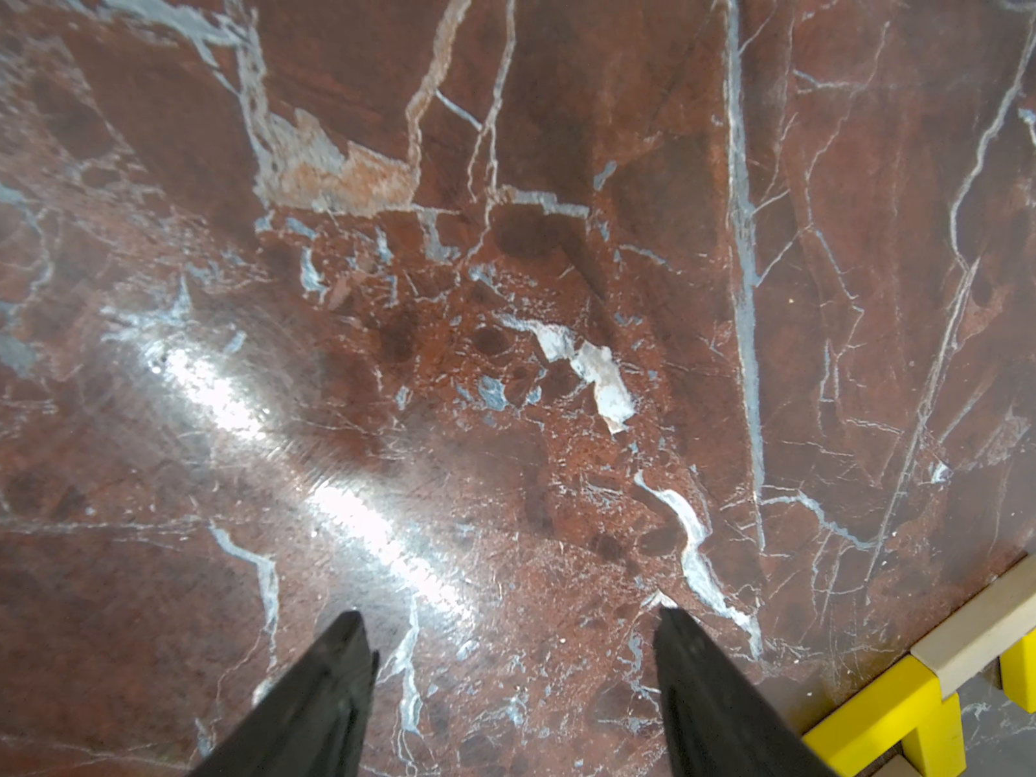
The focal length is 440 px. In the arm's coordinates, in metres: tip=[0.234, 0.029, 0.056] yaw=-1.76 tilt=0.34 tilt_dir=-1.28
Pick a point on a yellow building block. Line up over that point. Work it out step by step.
Yellow building block: pixel (936, 740)
Going straight down, the gripper lands at: (469, 508)
Offset right in the picture ≈ 0.269 m
Offset up in the picture ≈ -0.187 m
Picture right, in the arm's axes = (cos(yaw), sin(yaw)) = (cos(-1.76), sin(-1.76)) = (-0.188, -0.982)
Picture up, in the arm's axes = (-sin(yaw), cos(yaw)) = (0.982, -0.188)
Move = offset right · picture right + offset up · picture up = 0.269 · (-0.188, -0.982) + (-0.187) · (0.982, -0.188) = (-0.234, -0.229) m
Goal = tip + move = (0.234, 0.029) + (-0.234, -0.229) = (0.000, -0.200) m
Length of the move = √((-0.234)² + (-0.229)²) = 0.327 m
Already lined up (within 0.02 m)? 0.327 ≥ 0.02, so no
